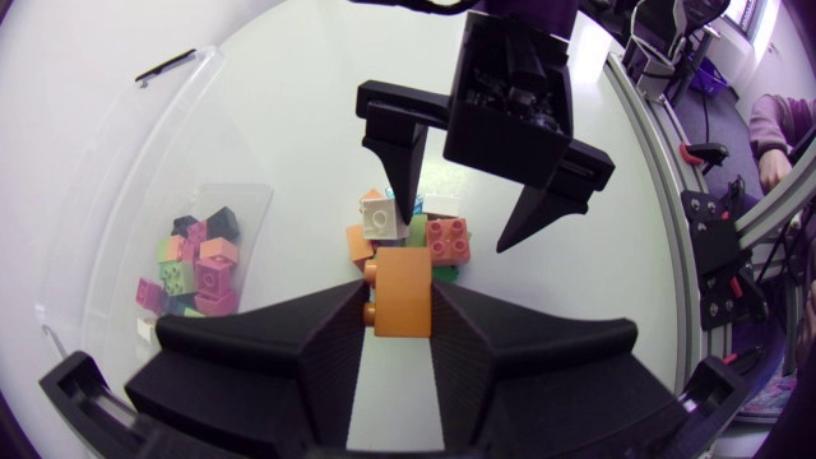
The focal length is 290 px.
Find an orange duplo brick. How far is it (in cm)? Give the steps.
Pixel: (398, 273)
Opposite edges: (397, 247), (397, 335)
Apparent size = 335 − 247 = 88 px
Physical size ≈ 3.1 cm
Distance = focal length × physical size / apparent size = 290 × 3.1 / 88 = 10.2 cm
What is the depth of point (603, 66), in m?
0.361
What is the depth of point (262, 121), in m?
0.379
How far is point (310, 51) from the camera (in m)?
0.458
